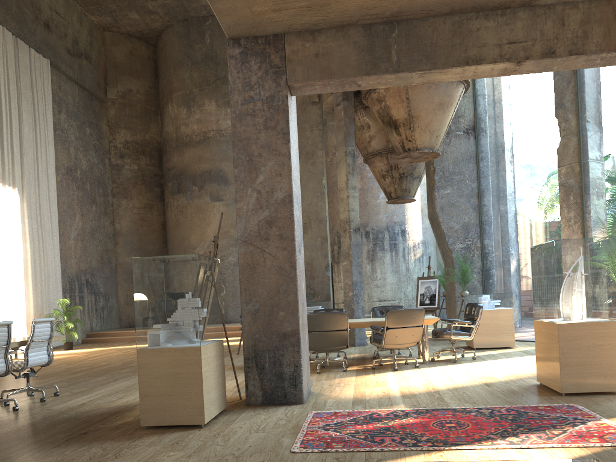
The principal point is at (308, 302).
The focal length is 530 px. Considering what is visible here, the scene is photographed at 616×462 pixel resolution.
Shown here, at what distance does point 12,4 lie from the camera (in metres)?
14.6

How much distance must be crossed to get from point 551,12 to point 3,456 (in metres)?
6.31

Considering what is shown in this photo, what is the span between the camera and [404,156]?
987 centimetres

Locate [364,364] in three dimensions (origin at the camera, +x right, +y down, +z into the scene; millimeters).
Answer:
(899, 987, 8450)

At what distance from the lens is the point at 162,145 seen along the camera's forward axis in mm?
20846

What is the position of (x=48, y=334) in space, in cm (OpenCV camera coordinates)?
(-331, 40, 675)

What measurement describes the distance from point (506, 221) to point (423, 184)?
868cm

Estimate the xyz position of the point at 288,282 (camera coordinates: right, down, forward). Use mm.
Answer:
(-203, -209, 5496)

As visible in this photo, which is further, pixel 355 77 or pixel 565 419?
pixel 355 77

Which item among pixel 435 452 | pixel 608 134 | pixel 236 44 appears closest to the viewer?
pixel 435 452

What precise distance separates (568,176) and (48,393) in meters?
9.06

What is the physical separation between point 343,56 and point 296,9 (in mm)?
667

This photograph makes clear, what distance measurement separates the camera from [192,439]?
430 centimetres

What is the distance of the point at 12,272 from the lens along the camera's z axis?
13749mm

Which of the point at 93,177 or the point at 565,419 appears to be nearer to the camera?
the point at 565,419

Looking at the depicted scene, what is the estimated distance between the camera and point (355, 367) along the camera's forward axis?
8.15 metres

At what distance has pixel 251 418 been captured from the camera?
494cm

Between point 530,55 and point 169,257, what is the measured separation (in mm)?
35034

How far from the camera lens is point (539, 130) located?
15500mm

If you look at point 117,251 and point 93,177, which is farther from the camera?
point 117,251

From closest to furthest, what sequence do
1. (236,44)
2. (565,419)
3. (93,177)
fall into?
(565,419)
(236,44)
(93,177)

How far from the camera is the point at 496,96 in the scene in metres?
27.5

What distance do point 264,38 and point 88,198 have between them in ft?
47.7
